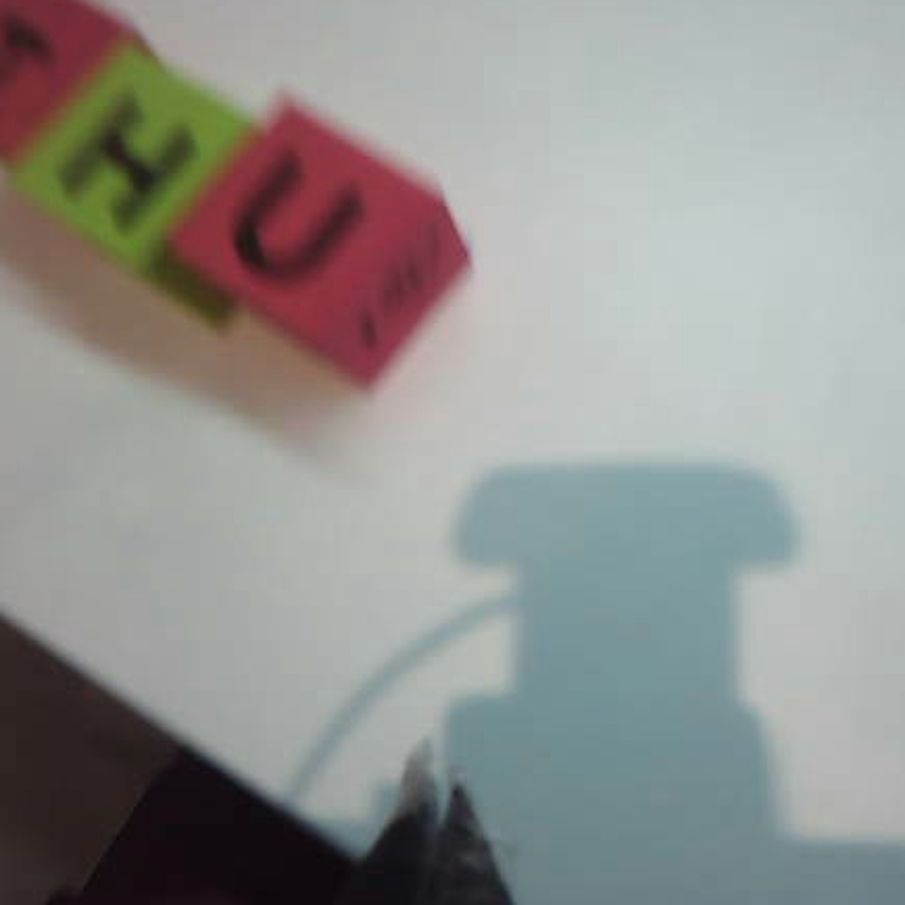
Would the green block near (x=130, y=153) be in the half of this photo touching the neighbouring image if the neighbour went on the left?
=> yes
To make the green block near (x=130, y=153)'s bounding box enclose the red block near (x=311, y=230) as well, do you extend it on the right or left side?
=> right
